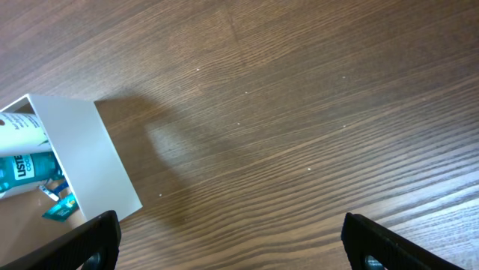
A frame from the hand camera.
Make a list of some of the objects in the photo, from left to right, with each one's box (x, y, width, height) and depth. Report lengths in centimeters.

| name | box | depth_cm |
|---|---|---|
| teal mouthwash bottle | [0, 152, 64, 41] | 29.8 |
| white bottle | [0, 112, 52, 45] | 26.9 |
| white box | [1, 94, 141, 126] | 31.7 |
| teal packet | [42, 193, 37, 29] | 37.3 |

